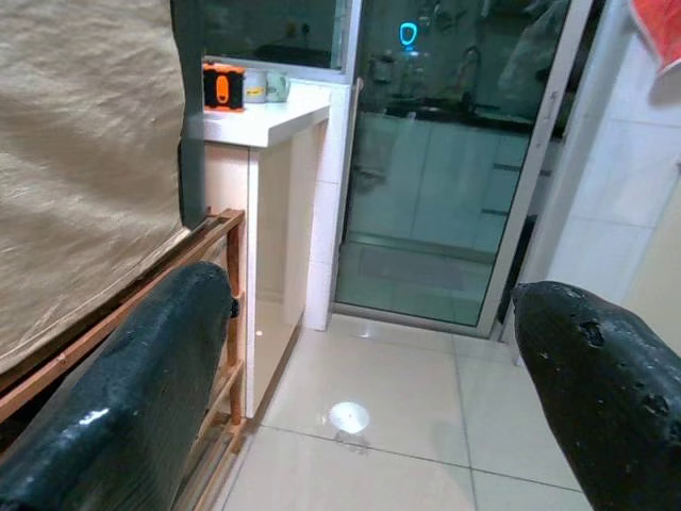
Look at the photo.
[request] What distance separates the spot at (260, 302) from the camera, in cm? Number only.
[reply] 94.6
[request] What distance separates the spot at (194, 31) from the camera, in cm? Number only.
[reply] 58.0
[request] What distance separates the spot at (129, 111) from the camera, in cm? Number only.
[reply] 45.5
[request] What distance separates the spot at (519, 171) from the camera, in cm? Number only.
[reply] 129.0
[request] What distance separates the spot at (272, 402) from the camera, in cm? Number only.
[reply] 117.6
